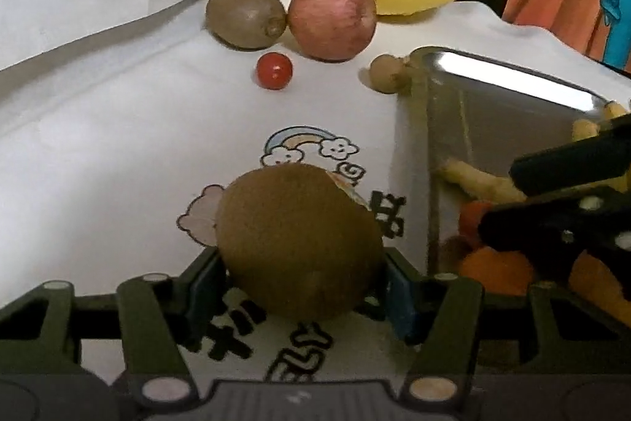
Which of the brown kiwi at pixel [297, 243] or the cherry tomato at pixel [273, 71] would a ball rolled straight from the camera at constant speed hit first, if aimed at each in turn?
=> The brown kiwi
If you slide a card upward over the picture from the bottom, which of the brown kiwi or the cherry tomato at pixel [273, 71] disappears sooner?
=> The brown kiwi
